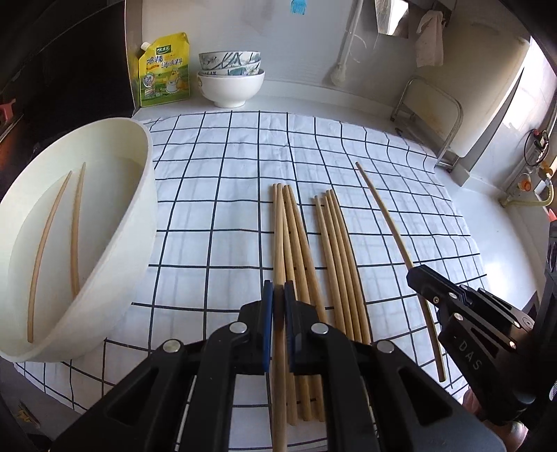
> Locate a yellow-green seasoning pouch and estimate the distance from the camera (cm). If something is missing from the image, reply None.
(164, 73), 33 cm
> the depth at the large white plastic basin? If something is missing from the image, reply None.
about 12 cm
